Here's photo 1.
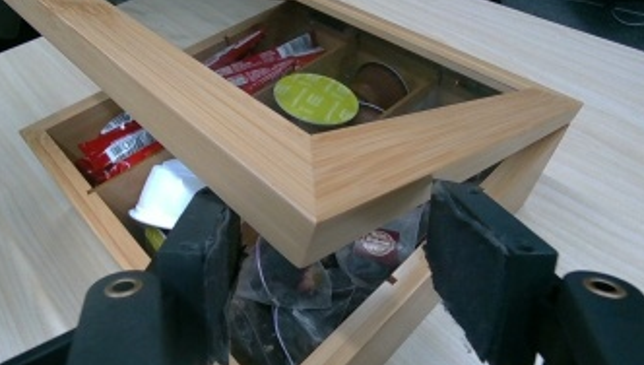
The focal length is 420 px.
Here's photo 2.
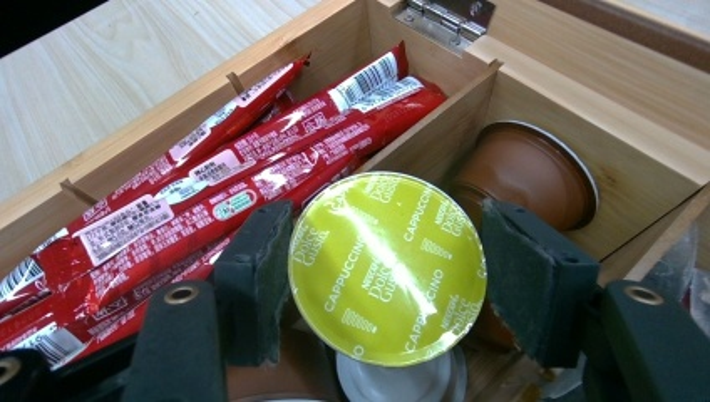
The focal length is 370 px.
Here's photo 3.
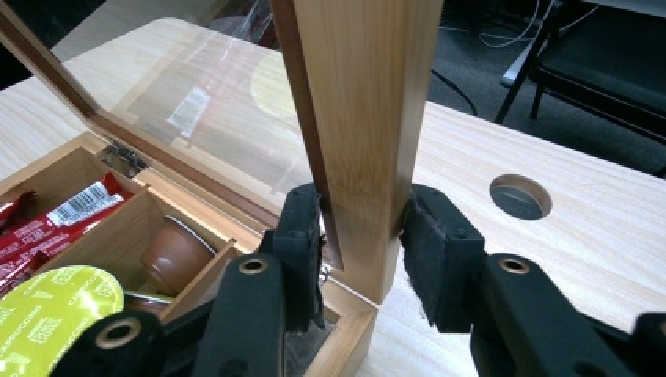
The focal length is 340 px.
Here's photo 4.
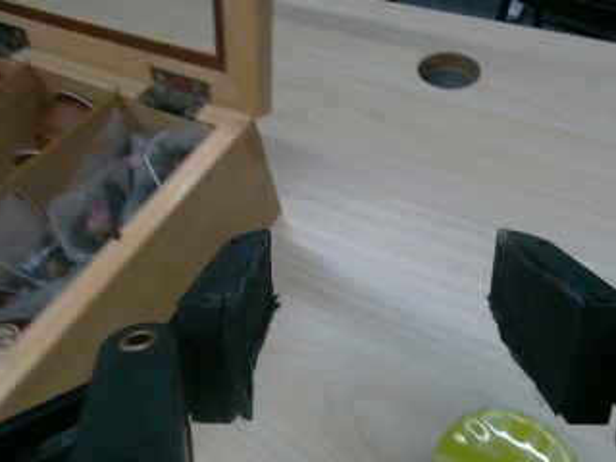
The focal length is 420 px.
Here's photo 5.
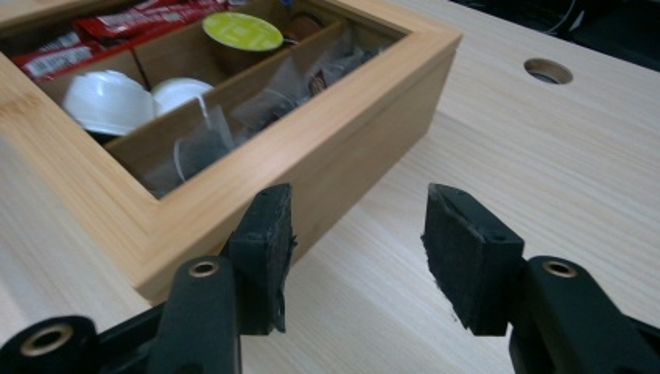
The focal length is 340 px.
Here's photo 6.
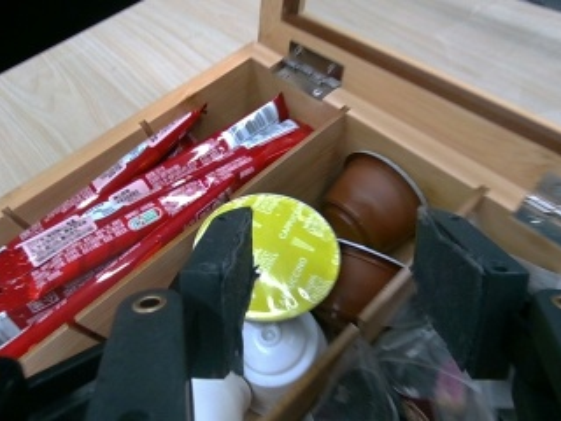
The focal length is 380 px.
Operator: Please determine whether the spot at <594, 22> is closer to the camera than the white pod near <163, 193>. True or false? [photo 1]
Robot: False.
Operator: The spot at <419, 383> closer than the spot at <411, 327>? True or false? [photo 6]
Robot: True.
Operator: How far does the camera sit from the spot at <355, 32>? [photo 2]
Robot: Approx. 16.3 centimeters.
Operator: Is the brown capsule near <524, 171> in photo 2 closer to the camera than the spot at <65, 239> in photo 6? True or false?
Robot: True.
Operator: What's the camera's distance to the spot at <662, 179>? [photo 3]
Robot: Approx. 29.8 centimeters.
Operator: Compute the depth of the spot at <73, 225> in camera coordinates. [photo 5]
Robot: Approx. 21.3 centimeters.
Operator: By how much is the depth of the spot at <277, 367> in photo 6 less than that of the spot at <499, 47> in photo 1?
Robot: 29.0 centimeters.
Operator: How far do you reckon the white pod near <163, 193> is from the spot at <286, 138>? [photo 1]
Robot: Approx. 13.4 centimeters.
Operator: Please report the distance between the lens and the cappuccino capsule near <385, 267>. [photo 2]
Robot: Approx. 8.2 centimeters.
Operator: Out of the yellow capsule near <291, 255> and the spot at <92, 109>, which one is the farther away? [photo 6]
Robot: The spot at <92, 109>.
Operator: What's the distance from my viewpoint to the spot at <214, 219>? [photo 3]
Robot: Approx. 18.6 centimeters.
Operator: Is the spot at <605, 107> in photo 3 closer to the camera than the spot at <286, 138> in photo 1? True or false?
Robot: False.
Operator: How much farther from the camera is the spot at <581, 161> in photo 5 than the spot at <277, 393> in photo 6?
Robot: 12.7 centimeters.
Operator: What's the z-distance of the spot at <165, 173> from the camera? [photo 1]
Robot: Approx. 21.2 centimeters.
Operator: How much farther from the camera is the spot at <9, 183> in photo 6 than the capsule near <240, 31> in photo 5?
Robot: 6.2 centimeters.
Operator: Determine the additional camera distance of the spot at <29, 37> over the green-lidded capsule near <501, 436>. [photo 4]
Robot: Approx. 11.5 centimeters.
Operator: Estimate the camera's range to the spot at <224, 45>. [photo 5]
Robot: Approx. 21.6 centimeters.
